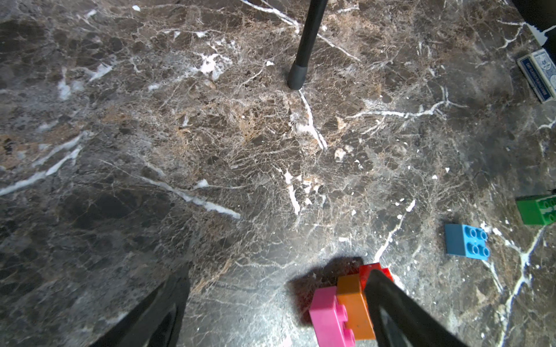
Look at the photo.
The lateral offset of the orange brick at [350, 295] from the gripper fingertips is 6 centimetres right.
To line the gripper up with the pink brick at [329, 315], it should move 4 centimetres right and 6 centimetres down.
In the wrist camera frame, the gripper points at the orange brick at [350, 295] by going down.
